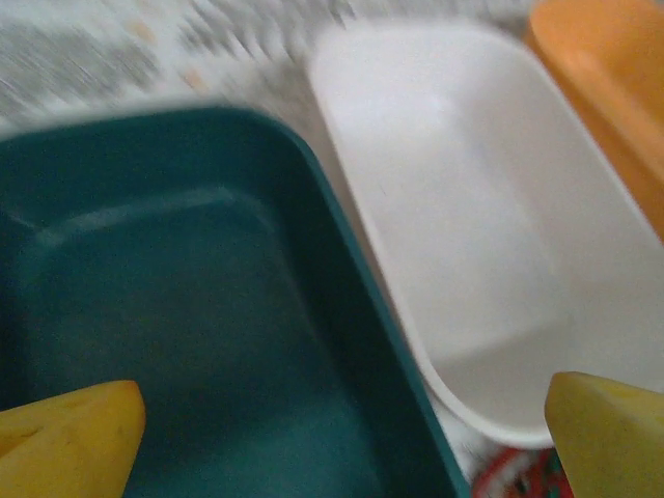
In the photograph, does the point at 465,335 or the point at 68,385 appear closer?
the point at 68,385

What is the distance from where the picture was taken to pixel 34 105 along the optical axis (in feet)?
0.813

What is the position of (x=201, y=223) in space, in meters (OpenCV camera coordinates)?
(-0.077, -0.015, 0.233)

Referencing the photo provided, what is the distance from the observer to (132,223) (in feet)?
0.739

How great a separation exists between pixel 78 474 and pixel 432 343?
19.4 centimetres

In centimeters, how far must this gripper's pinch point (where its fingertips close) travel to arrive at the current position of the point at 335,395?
12.4

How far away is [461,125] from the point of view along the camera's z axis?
308 mm

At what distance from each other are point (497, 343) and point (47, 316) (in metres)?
0.247

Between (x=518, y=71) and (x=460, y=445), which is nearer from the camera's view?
(x=460, y=445)

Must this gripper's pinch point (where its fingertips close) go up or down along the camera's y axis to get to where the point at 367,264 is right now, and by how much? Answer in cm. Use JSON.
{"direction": "up", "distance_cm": 2.8}

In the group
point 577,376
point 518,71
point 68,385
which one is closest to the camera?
point 577,376

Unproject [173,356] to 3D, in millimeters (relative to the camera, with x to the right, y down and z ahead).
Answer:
(-81, 53, 201)

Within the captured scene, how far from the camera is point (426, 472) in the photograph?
159 mm

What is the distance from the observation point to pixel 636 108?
36.5cm

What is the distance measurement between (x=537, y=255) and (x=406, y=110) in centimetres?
14.4

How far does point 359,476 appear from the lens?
19.7 cm

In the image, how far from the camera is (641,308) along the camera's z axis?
224 millimetres

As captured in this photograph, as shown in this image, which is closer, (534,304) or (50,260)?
(50,260)

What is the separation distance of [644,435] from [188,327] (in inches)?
7.55

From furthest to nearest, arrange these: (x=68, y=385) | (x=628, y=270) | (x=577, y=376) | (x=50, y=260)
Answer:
(x=628, y=270) > (x=50, y=260) > (x=68, y=385) > (x=577, y=376)

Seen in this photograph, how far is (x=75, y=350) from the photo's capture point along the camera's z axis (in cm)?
19.3

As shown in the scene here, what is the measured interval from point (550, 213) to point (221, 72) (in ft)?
0.824

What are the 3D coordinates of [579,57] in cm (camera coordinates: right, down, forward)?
(21.2, -16.7, 34.8)

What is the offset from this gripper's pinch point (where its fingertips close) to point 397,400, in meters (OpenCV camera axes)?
(0.024, 0.029, 0.076)

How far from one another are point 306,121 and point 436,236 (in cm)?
12.0

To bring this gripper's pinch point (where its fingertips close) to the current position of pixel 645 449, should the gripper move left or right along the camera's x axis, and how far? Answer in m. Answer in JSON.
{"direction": "right", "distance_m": 0.048}

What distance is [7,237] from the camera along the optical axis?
0.208m
